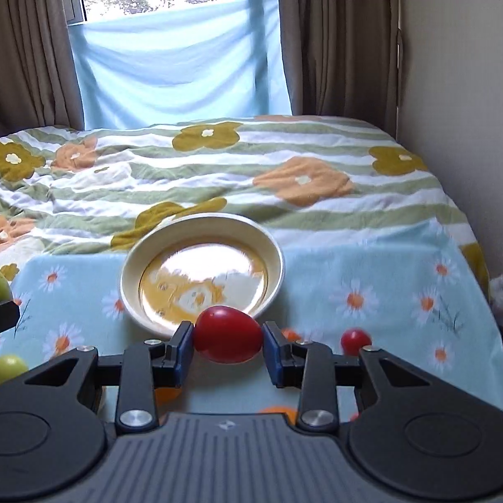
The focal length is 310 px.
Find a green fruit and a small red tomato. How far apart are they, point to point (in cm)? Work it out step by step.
Green fruit: at (8, 366), depth ≈ 26.2 cm
Small red tomato: at (227, 336), depth ≈ 13.0 cm
Difference in the image plane ≈ 25.5 cm
Depth difference = 26.2 - 13.0 = 13.2 cm
Distance = sqrt(difference in the image plane^2 + depth difference^2) = sqrt(25.5^2 + 13.2^2) = 28.7 cm
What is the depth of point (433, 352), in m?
0.276
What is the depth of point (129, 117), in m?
1.533
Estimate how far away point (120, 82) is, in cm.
140.3
